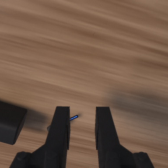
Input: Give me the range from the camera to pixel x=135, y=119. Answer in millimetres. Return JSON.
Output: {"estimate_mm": 212}
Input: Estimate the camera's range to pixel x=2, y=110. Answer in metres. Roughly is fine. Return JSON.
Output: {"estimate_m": 0.19}
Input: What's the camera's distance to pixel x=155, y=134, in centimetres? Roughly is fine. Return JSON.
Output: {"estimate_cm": 22}
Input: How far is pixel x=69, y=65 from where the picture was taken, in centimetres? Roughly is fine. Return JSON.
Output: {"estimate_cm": 18}
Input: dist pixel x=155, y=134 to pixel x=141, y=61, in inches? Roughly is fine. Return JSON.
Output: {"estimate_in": 4}
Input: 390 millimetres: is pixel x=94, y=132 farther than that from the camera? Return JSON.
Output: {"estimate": false}
